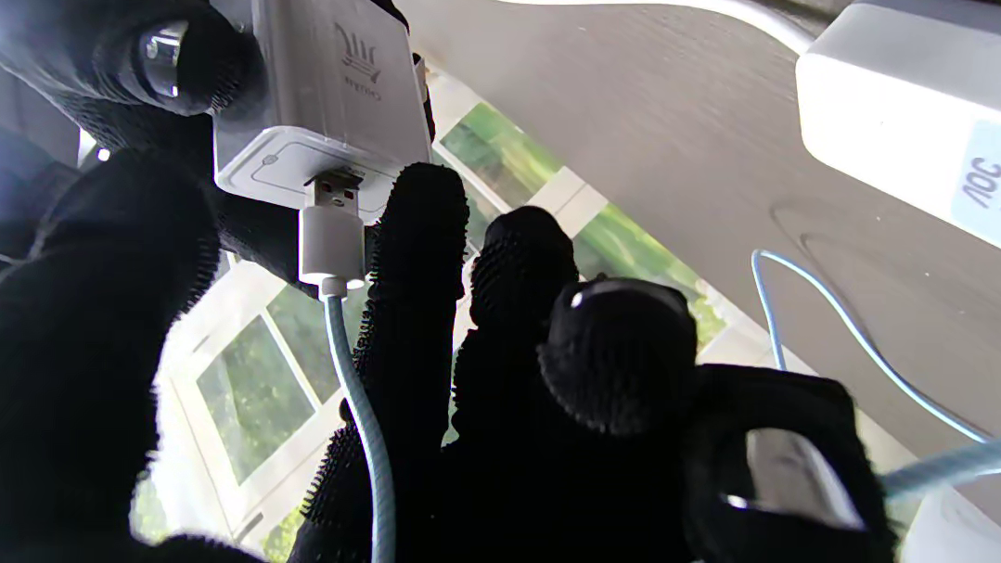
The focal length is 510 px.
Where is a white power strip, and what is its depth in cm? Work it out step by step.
Location: (955, 146)
Edges: (936, 217), (982, 2)
Size in pixels = sqrt((982 - 936)^2 + (217 - 2)^2) = 220 px
True size: about 5.3 cm
Depth = focal length * true size / size in pixels = 510 * 5.3 / 220 = 12.3 cm
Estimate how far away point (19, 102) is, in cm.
311.0
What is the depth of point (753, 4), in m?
0.172
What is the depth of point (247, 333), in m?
0.795
